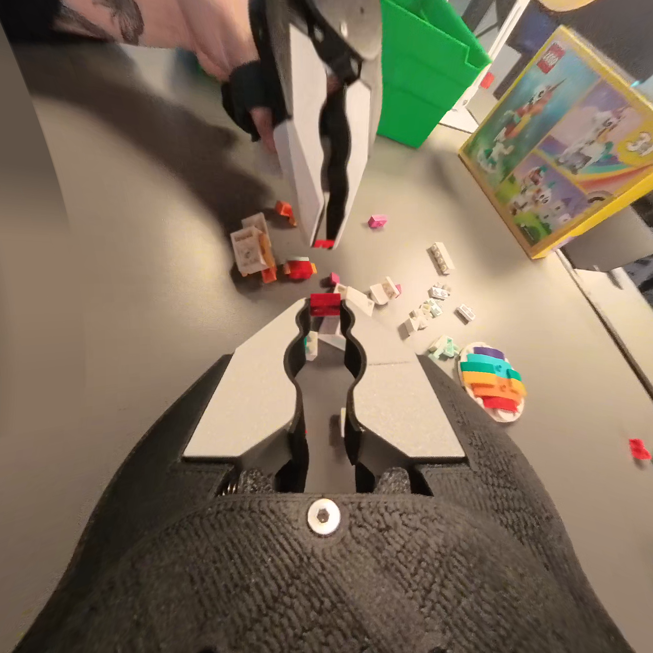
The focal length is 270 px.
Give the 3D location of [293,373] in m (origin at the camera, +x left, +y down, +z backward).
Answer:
(0.012, 0.018, -0.104)

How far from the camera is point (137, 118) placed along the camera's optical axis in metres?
0.207

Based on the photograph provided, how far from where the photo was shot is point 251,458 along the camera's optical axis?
0.064 m

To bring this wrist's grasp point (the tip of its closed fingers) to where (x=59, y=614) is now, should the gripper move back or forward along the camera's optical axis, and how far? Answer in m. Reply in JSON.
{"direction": "back", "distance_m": 0.111}

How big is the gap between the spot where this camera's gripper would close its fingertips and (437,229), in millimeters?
207

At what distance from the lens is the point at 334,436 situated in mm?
156

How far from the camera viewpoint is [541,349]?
268 mm

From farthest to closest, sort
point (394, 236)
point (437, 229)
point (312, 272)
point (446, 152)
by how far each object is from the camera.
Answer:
point (446, 152) → point (437, 229) → point (394, 236) → point (312, 272)

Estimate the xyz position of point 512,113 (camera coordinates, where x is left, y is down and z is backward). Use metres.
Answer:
(-0.228, -0.261, -0.336)

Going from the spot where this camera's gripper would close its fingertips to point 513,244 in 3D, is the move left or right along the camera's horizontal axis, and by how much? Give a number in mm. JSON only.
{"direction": "right", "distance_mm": 234}

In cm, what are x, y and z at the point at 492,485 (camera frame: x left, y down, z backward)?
(-3.5, 3.4, -5.8)

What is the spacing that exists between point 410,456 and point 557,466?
0.743 ft

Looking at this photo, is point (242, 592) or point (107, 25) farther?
point (107, 25)

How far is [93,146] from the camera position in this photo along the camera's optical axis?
182mm

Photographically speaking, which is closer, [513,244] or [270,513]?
[270,513]

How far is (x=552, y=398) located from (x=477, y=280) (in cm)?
12.6

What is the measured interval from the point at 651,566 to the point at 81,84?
54.6 centimetres

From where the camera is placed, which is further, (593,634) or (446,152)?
(446,152)

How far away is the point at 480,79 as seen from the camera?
16.80 inches

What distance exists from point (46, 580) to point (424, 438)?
140 millimetres

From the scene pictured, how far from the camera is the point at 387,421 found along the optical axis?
0.072 m

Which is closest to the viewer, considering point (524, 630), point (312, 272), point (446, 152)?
point (524, 630)

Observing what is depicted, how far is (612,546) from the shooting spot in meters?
0.194

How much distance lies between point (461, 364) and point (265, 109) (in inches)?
8.53

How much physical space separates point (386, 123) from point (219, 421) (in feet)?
1.255

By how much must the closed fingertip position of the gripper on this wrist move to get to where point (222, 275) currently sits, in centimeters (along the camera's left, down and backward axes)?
(6.6, -1.9, -2.2)

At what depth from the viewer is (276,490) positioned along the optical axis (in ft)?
0.442
